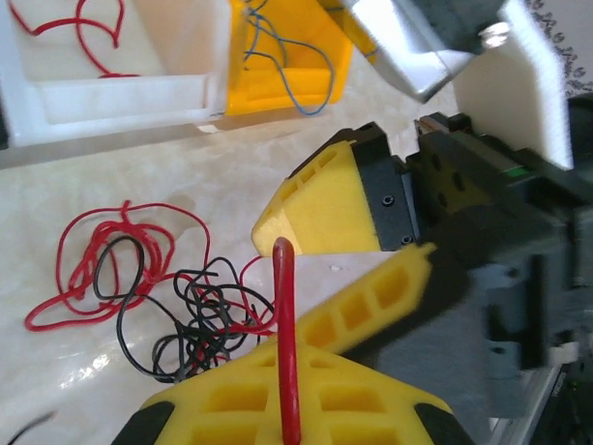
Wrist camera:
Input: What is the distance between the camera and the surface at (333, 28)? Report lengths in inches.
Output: 12.0 in
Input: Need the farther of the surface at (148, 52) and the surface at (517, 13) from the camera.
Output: the surface at (148, 52)
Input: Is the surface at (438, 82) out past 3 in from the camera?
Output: yes
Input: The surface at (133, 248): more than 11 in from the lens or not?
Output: no
